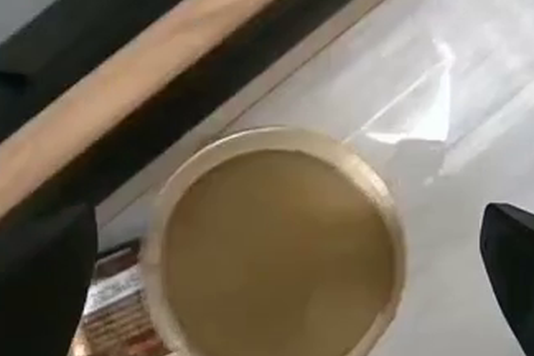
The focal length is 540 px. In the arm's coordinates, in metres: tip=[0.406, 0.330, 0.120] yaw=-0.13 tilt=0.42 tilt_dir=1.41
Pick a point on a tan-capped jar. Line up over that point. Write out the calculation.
Tan-capped jar: pixel (276, 256)
Going straight down, the gripper lands at: (290, 226)
Offset right in the picture ≈ -0.003 m
Offset up in the picture ≈ -0.006 m
Picture right, in the arm's axes = (cos(yaw), sin(yaw)) = (cos(-0.13), sin(-0.13)) = (0.992, -0.130)
Picture up, in the arm's axes = (-sin(yaw), cos(yaw)) = (0.130, 0.992)
Move = offset right * picture right + offset up * picture up = -0.003 * (0.992, -0.130) + (-0.006) * (0.130, 0.992) = (-0.004, -0.006) m
New position = tip + move = (0.406, 0.330) + (-0.004, -0.006) = (0.402, 0.324) m
Length of the move = sqrt((-0.004)^2 + (-0.006)^2) = 0.007 m
Already lined up (within 0.02 m)? 0.007 < 0.02, so yes
